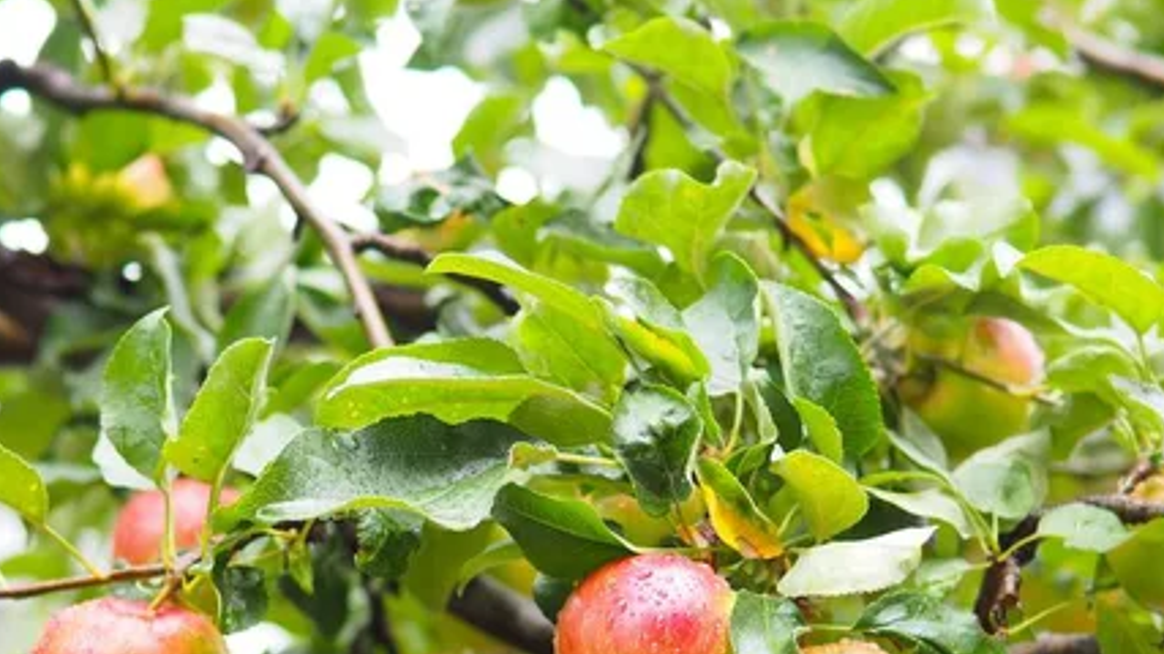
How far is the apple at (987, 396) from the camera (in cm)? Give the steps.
Endpoints: (973, 316), (973, 453)
Physical span ~ 6.4 cm
Span in pixels = 453 - 316 = 137 px
Focal length ~ 1850 px
Depth = focal length * physical span / span in pixels = 1850 * 6.4 / 137 = 86.4 cm
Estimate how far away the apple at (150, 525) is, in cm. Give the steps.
Endpoints: (110, 538), (209, 507)
Physical span ~ 4.8 cm
Span in pixels = sqrt((209 - 110)**2 + (538 - 507)**2) = 104 px
Depth = focal length * physical span / span in pixels = 1850 * 4.8 / 104 = 85.4 cm
